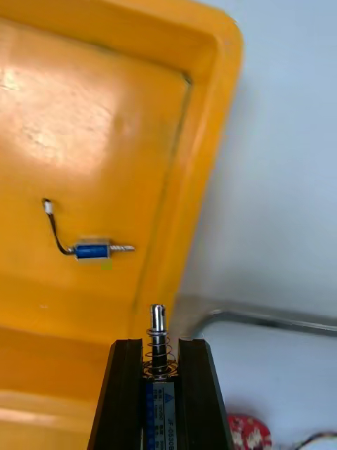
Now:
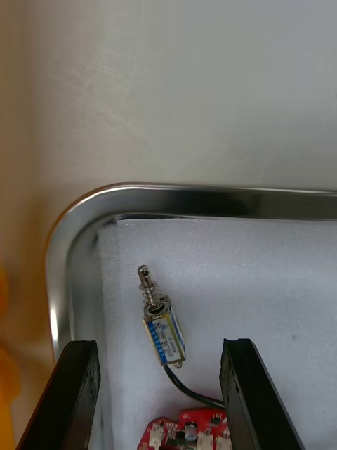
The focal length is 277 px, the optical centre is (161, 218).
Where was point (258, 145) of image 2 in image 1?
[275, 290]
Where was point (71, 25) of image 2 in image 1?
[208, 231]
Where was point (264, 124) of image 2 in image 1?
[279, 282]
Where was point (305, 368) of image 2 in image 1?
[280, 397]
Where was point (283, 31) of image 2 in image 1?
[293, 248]
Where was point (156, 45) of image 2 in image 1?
[242, 245]
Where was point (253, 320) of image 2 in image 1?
[259, 369]
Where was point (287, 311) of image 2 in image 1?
[276, 366]
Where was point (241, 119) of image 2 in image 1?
[270, 278]
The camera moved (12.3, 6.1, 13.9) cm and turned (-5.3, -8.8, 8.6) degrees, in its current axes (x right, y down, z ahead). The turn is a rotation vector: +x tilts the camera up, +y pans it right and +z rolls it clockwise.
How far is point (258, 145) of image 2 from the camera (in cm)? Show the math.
Match in image 1: (275, 290)
Lens distortion: small
Corrected for the turn = (275, 290) rotated by (5.3, 8.8, -8.6) degrees = (334, 246)
Shift in y = 246 - 145 = 101 px
Pixels from centre = 246 - 218 = 28 px
Depth = (focal length * move down - pixels from centre * move ahead) / shift = (277 * 6.1 - 28 * 13.9) / 101 = (1689.7 - 389.2) / 101 = 1300.5 / 101 = 12.9 cm
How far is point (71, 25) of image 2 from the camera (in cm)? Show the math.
Match in image 1: (208, 231)
Lens distortion: small
Corrected for the turn = (208, 231) rotated by (5.3, 8.8, -8.6) degrees = (253, 195)
Shift in x = 253 - 71 = 182 px
Pixels from centre = 253 - 161 = 92 px
Depth = (focal length * move right - pixels from centre * move ahead) / shift = (277 * 12.3 - 92 * 13.9) / 182 = (3407.1 - 1278.8) / 182 = 2128.3 / 182 = 11.7 cm
